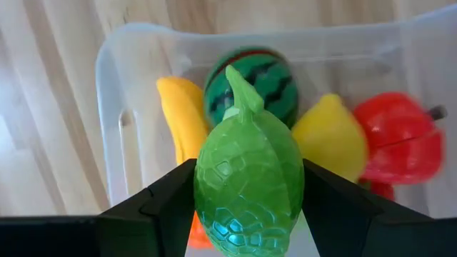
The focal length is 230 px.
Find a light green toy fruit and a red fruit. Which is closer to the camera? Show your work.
Light green toy fruit: pixel (250, 181), depth ≈ 7.6 cm
Red fruit: pixel (405, 138), depth ≈ 12.0 cm
Depths: 7.6 < 12.0
Closer to the camera: light green toy fruit
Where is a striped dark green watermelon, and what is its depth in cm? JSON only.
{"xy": [260, 64], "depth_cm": 13.5}
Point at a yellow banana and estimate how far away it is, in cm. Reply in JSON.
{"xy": [181, 95], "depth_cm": 15.1}
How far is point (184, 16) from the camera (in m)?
0.187
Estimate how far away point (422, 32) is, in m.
0.173
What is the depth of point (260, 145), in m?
0.079
